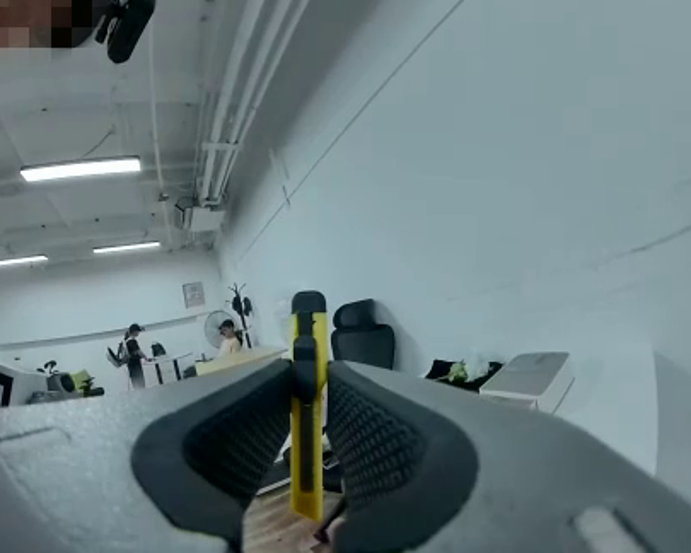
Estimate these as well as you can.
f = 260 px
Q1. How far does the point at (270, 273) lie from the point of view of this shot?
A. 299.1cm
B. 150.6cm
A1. A.

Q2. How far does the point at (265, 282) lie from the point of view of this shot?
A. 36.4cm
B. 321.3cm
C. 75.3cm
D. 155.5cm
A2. B.

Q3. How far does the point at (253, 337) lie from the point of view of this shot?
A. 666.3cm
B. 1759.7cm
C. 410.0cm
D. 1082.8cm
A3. C.

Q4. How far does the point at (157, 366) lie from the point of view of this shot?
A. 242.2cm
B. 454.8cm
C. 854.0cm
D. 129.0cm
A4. B.

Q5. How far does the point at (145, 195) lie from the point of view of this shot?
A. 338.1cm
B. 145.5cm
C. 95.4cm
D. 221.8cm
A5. A.

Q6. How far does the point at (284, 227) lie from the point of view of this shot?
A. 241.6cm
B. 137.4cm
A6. A.

